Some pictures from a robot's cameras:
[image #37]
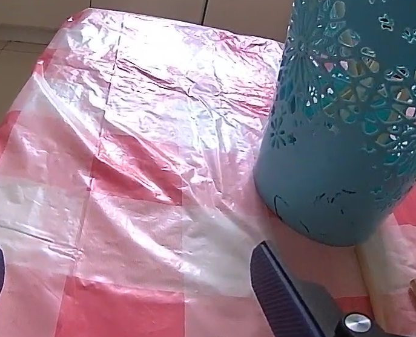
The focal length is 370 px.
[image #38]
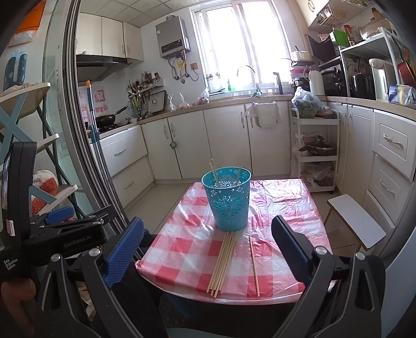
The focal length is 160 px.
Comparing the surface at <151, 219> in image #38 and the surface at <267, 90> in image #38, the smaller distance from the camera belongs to the surface at <151, 219> in image #38.
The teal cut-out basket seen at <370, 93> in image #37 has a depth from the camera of 0.154 meters.
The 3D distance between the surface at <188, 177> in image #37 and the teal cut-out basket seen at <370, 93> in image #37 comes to 0.120 meters.
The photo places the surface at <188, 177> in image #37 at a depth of 0.229 meters.
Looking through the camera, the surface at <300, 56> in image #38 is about 1.054 meters away.
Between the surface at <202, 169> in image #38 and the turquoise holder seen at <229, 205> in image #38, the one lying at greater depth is the surface at <202, 169> in image #38.
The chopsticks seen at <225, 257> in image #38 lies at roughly 0.356 meters from the camera.
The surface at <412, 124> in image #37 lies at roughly 0.155 meters from the camera.
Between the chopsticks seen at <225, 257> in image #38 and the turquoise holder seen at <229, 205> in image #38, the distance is 0.133 meters.
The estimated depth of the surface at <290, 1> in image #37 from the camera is 1.094 meters.
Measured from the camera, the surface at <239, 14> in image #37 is 1.127 meters away.
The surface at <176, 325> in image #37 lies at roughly 0.154 meters from the camera.
